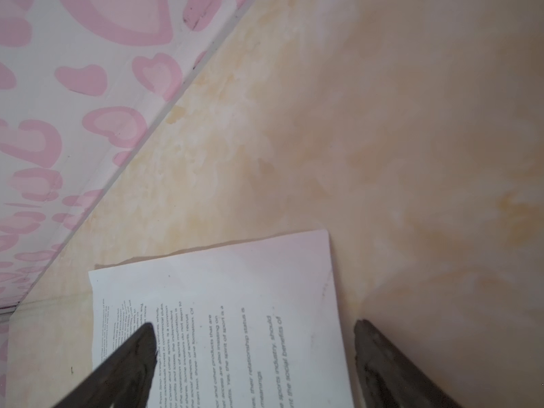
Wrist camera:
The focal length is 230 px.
By my estimate, the surface at 367,190 is 4 inches from the camera.
The estimated depth of the surface at 317,270 from the camera is 4 inches.
The distance separating the surface at 367,190 and the surface at 449,81 is roughly 2 inches.
The surface at 521,171 lies at roughly 3 inches from the camera.
The surface at 449,81 has a depth from the camera of 4 inches.
The surface at 439,161 lies at roughly 4 inches from the camera.
The surface at 414,46 has a depth from the camera of 4 inches.
